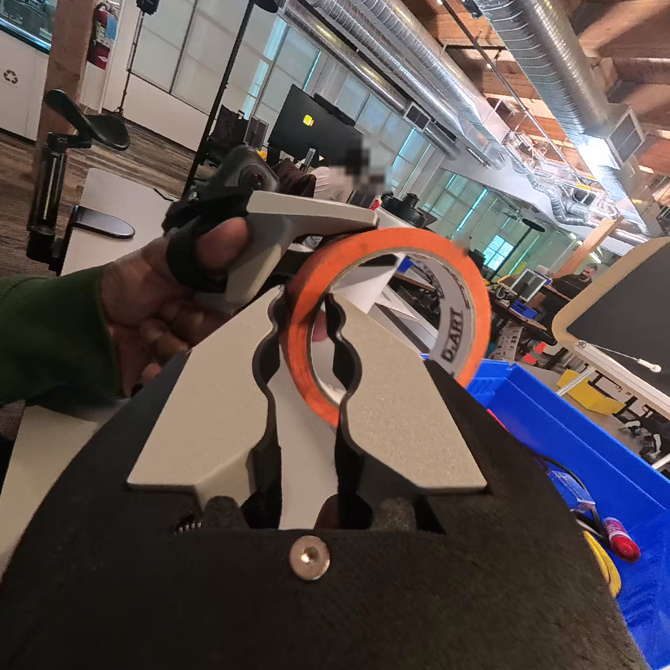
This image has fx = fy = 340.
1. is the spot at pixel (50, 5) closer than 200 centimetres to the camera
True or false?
false
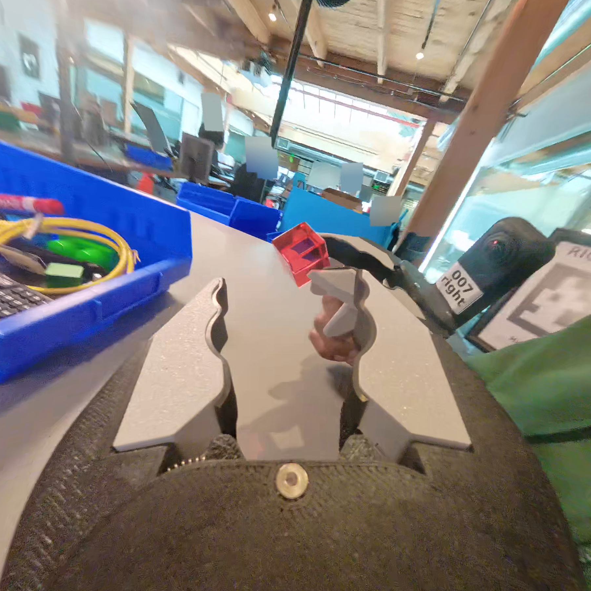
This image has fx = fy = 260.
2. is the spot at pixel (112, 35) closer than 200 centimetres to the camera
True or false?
false
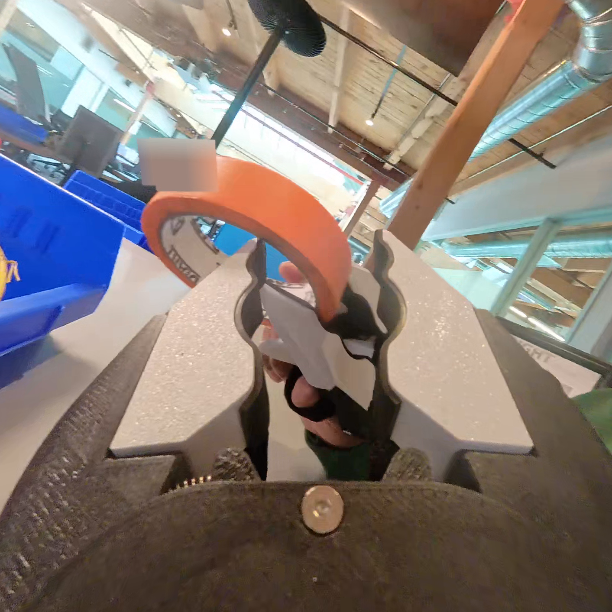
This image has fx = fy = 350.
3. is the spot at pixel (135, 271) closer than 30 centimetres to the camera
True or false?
false
